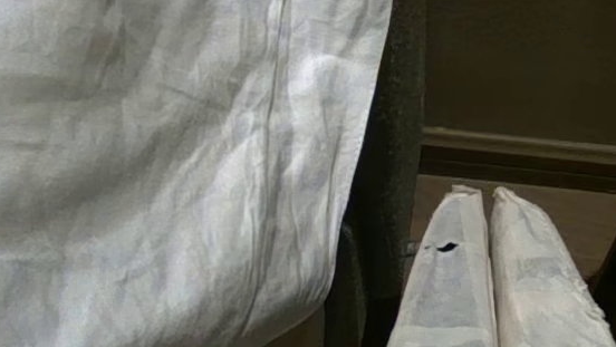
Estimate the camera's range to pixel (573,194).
About 87 cm.
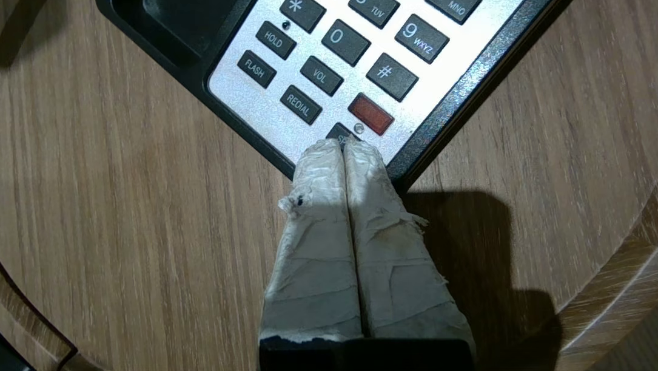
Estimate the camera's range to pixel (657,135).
About 15 cm.
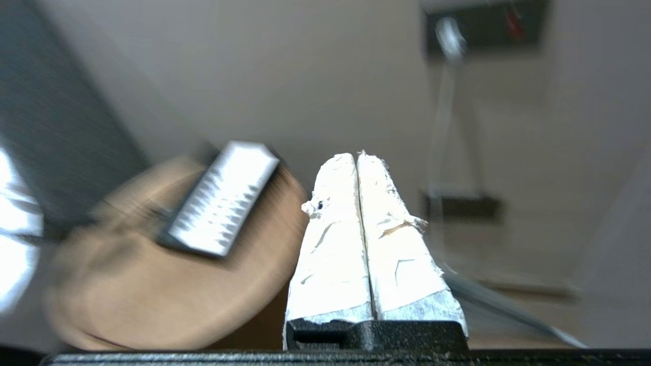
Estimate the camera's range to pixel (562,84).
About 50 cm.
